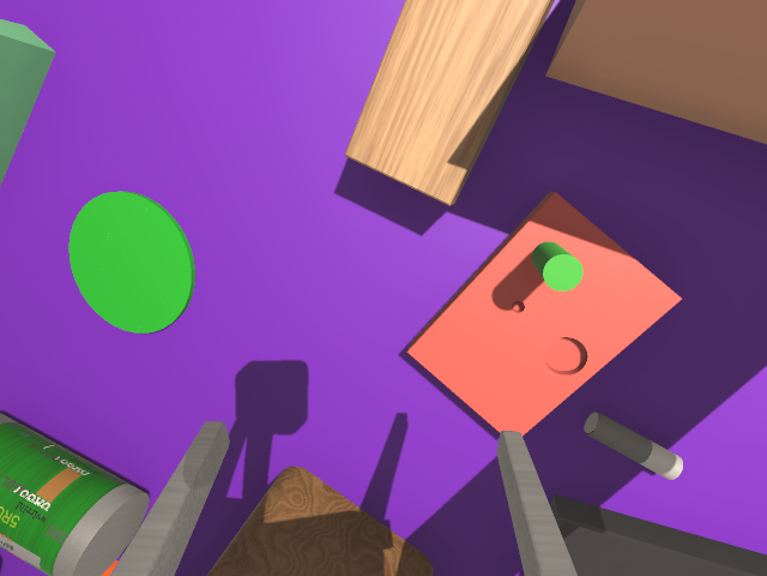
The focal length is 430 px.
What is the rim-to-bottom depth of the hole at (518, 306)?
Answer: 6mm
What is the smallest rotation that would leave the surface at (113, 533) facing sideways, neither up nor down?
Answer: 0°
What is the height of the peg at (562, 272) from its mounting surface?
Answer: 44mm
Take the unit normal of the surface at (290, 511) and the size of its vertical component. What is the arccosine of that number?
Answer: 90°
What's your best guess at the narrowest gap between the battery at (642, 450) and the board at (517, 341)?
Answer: 24mm
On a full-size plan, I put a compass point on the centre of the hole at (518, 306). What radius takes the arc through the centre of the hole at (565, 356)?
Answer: 36mm
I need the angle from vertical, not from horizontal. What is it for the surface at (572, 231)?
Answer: 90°
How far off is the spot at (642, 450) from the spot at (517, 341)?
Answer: 92mm
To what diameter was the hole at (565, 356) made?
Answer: 21mm
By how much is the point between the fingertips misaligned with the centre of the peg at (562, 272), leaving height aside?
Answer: 81mm
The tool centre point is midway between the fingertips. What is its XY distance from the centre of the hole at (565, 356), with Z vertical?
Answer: 81mm
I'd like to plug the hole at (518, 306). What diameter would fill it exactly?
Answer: 7mm
